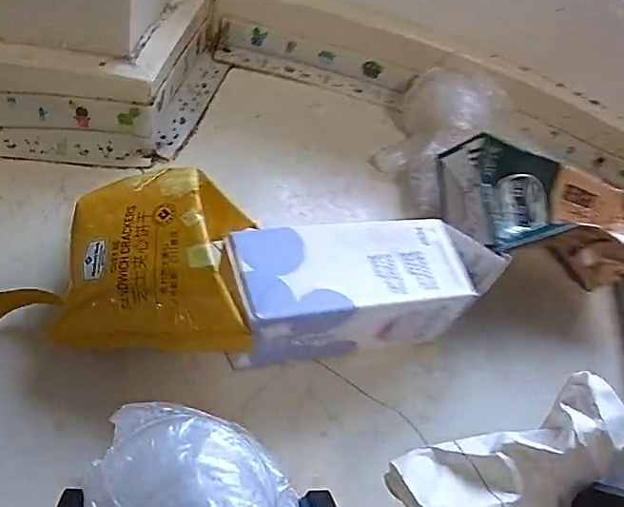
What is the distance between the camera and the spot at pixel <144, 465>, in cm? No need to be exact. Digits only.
10
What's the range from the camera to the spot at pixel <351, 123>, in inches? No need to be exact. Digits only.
12
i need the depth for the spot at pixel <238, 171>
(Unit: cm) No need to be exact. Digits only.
26
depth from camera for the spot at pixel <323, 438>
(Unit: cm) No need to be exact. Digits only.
19
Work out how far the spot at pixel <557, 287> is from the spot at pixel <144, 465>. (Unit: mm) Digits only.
232
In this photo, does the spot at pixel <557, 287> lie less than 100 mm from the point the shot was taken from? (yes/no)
no
